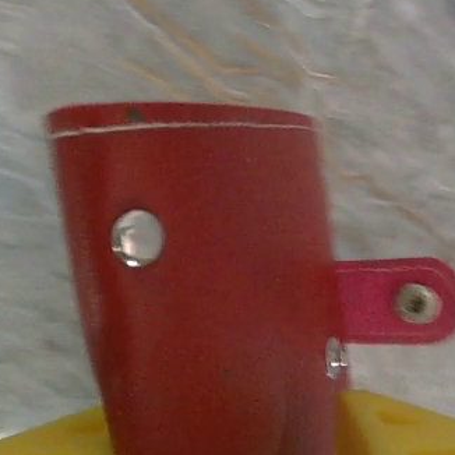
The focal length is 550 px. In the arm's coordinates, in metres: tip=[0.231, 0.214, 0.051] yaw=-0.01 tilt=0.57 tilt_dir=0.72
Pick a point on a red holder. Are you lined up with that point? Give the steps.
Red holder: at (210, 335)
Going straight down, the gripper lands at: (243, 420)
Error right in the picture ≈ -0.011 m
Error up in the picture ≈ 0.020 m
Picture right, in the arm's axes = (cos(yaw), sin(yaw)) = (cos(-0.01), sin(-0.01)) = (1.000, -0.010)
Picture up, in the arm's axes = (-sin(yaw), cos(yaw)) = (0.010, 1.000)
Move = error right × picture right + error up × picture up = -0.011 × (1.000, -0.010) + 0.020 × (0.010, 1.000) = (-0.011, 0.020) m
Goal = tip + move = (0.231, 0.214) + (-0.011, 0.020) = (0.220, 0.234) m
Distance to move = √((-0.011)² + 0.020²) = 0.023 m
Lined up (within 0.02 m)? 0.023 ≥ 0.02, so no
